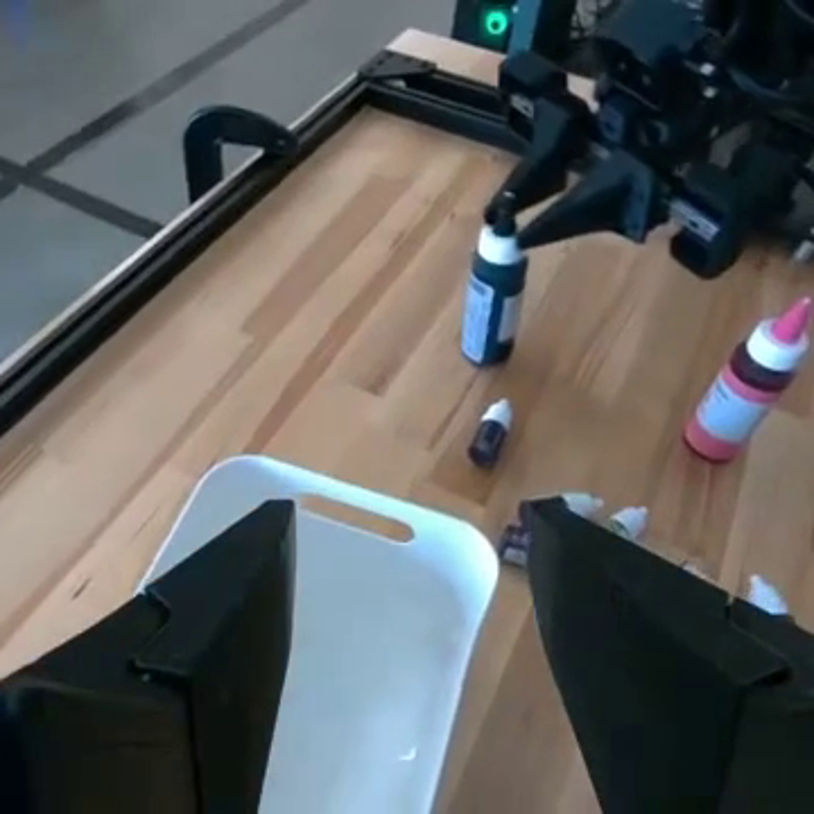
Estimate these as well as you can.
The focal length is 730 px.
> Set the gripper width for the bottle at <767, 358>: how wide is it (metres)? Format: JSON
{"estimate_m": 0.033}
> Need the bottle at <767, 358>'s length. Measure in metres. Format: JSON
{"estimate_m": 0.115}
> What distance is the bottle at <767, 358> from the camera at (metres)? Format: JSON
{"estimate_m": 0.403}
> Between the bottle at <767, 358> and the white square plastic tray at <390, 598>, how far is it (metres)? Format: JSON
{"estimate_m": 0.247}
